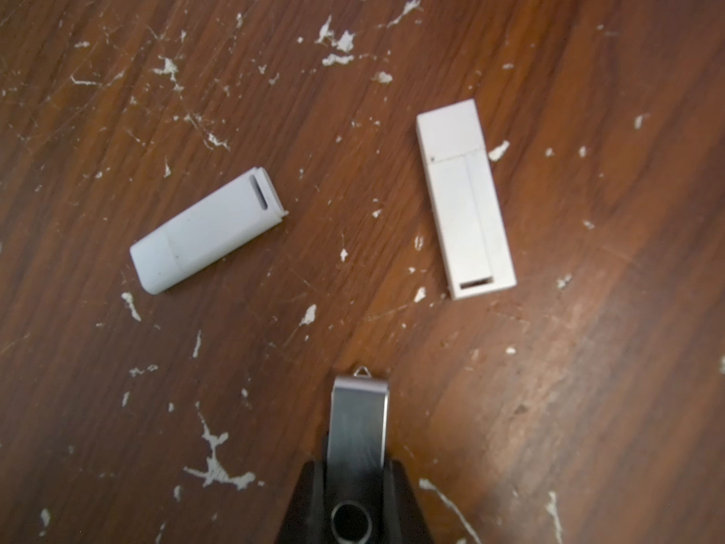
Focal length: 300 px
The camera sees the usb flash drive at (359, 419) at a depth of 0.09m.
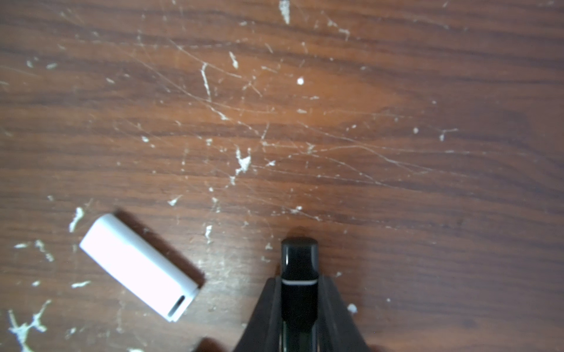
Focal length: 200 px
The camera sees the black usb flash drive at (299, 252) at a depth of 0.09m.
